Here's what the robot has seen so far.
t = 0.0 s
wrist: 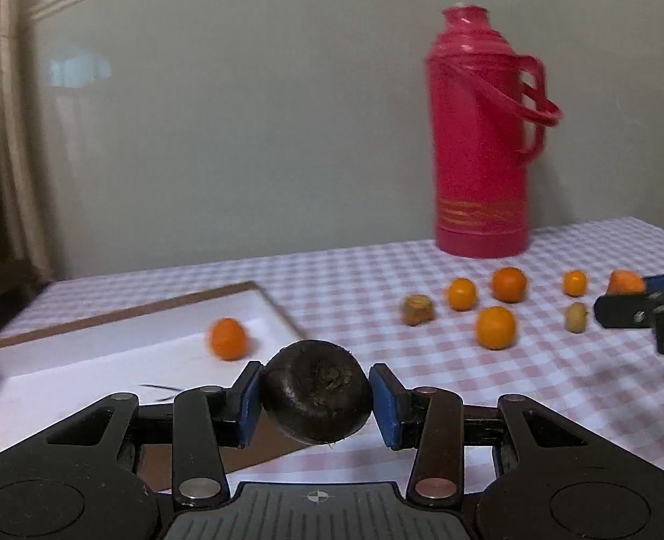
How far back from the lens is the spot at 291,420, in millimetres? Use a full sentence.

The camera is separated from the spot at 291,420 by 129 millimetres.

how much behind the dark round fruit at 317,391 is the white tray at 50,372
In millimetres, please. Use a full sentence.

Depth-wise, the white tray at 50,372 exceeds the dark round fruit at 317,391 by 197 millimetres.

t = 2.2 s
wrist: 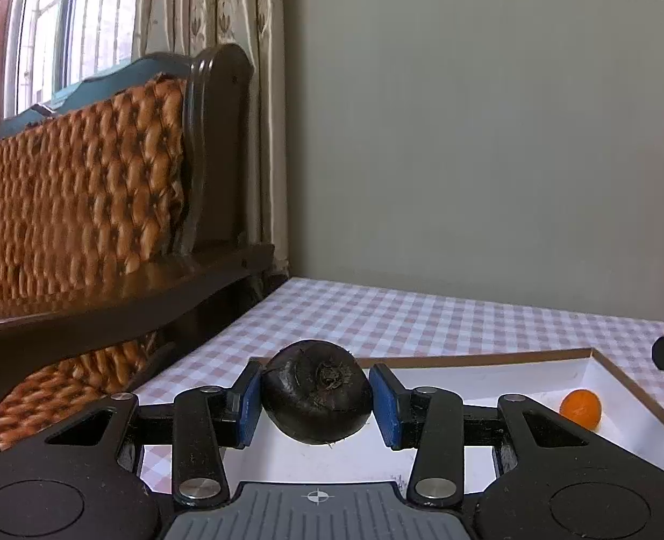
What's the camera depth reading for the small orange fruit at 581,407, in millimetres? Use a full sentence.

The depth of the small orange fruit at 581,407 is 265 millimetres.

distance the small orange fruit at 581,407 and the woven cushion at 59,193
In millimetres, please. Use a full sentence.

The small orange fruit at 581,407 and the woven cushion at 59,193 sit about 860 millimetres from each other.

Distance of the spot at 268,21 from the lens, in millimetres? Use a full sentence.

The spot at 268,21 appears at a camera distance of 569 millimetres.

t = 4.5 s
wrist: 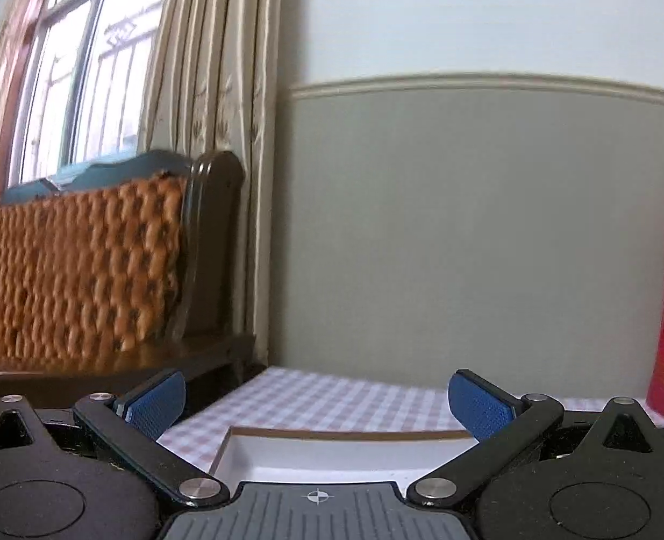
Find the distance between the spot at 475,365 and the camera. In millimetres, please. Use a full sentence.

The scene depth at the spot at 475,365 is 652 millimetres.

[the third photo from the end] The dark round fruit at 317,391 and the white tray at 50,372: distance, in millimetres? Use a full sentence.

The dark round fruit at 317,391 and the white tray at 50,372 sit about 351 millimetres from each other.

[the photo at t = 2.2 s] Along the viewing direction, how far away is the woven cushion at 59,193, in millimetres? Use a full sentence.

The camera sees the woven cushion at 59,193 at a depth of 640 millimetres.

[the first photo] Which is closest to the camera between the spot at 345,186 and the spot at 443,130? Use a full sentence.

Checking the spot at 345,186 against the spot at 443,130, the one with less depth is the spot at 443,130.

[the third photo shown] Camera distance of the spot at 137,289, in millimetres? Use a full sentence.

In camera coordinates, the spot at 137,289 has a depth of 619 millimetres.

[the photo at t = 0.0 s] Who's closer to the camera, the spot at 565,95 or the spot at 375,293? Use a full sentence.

Comparing the spot at 565,95 and the spot at 375,293, the smaller distance from the camera belongs to the spot at 375,293.

